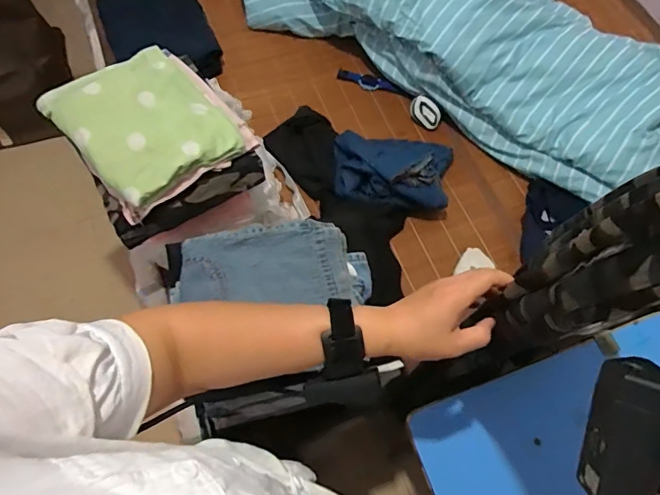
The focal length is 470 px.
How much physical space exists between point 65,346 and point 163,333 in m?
0.088

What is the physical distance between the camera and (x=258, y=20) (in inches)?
52.26

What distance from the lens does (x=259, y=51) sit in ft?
4.365

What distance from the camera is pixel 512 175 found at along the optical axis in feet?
3.677

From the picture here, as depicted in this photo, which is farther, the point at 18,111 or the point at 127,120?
the point at 18,111

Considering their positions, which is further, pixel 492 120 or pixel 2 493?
pixel 492 120

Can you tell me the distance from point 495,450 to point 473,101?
80.7 centimetres

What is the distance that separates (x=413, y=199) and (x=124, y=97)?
596mm

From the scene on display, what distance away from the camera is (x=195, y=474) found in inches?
9.60

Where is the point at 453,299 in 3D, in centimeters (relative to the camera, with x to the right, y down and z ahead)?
(10.9, 4.6, 40.8)

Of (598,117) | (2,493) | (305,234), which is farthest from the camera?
(598,117)

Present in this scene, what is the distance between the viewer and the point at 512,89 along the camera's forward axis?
107.0cm

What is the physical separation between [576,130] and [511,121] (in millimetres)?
143

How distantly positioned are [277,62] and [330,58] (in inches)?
5.77

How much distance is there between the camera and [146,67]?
2.859ft

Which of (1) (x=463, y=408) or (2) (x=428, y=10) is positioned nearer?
(1) (x=463, y=408)

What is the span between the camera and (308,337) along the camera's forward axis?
40.3 cm

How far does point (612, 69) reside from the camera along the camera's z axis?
1.037 m

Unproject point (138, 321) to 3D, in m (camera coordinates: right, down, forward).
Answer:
(-0.147, 0.057, 0.373)

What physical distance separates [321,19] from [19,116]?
1093mm

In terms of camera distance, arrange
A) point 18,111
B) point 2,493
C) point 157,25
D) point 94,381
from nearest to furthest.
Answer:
point 2,493 < point 94,381 < point 157,25 < point 18,111

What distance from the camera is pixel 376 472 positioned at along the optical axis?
1244mm

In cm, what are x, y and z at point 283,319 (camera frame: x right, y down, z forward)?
(-3.9, 6.1, 40.4)
